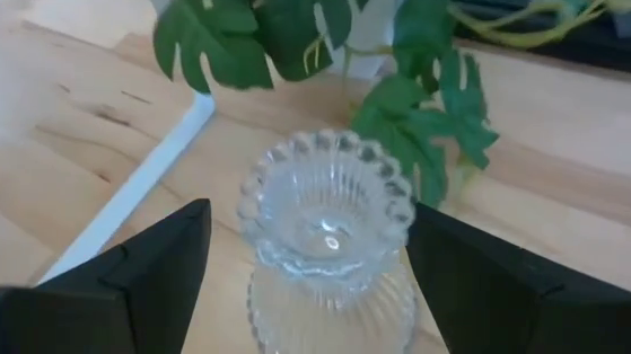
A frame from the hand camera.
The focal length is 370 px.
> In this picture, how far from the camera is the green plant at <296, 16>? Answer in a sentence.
The distance between the lens and the green plant at <296, 16> is 5.8 in.
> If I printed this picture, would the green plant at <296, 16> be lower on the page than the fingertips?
No.
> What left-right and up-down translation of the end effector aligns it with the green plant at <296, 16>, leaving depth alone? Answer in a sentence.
The horizontal and vertical correction to target the green plant at <296, 16> is 0.1 in to the left and 2.2 in up.
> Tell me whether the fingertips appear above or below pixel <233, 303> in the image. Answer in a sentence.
The fingertips appear above pixel <233, 303> in the image.
